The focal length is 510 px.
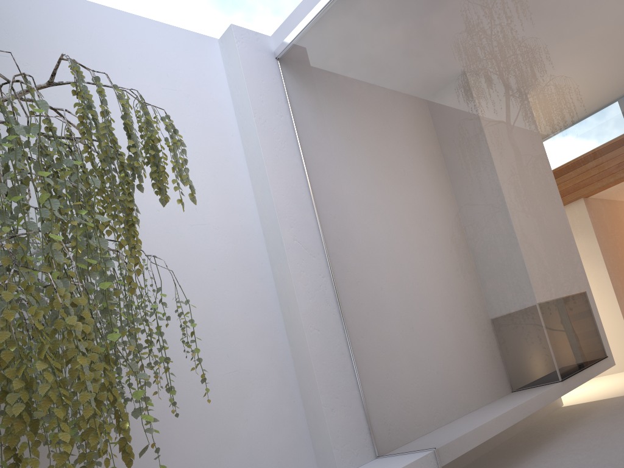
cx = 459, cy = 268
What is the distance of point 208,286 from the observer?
2.90 metres

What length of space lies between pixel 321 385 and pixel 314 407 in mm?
143

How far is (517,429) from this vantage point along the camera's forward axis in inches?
99.3

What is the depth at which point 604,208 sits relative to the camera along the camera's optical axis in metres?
2.19

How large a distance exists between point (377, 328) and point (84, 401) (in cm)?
216

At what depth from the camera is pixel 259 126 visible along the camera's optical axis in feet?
10.7

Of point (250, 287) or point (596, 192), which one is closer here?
point (596, 192)

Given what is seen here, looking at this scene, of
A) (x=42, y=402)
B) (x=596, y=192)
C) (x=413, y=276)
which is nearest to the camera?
(x=42, y=402)

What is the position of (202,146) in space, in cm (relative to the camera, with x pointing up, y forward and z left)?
(75, 314, 157)

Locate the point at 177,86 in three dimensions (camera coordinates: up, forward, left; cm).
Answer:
(111, 314, 173)

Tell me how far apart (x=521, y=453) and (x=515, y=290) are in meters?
0.80

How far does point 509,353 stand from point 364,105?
1705mm

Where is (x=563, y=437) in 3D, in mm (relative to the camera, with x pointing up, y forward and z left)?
(-783, 2371, -511)

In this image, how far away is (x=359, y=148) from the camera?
310cm

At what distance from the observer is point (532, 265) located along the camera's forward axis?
242 cm

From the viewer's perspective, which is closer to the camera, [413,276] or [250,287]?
[413,276]

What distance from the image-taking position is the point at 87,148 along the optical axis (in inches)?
60.0

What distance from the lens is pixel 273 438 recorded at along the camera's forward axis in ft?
9.54

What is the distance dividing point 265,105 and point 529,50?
1.88 m

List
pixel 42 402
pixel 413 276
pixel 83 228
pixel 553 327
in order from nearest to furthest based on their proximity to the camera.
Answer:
pixel 42 402
pixel 83 228
pixel 553 327
pixel 413 276

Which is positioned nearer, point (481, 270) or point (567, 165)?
point (567, 165)

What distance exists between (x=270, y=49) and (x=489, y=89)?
6.25 ft

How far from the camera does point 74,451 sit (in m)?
2.23
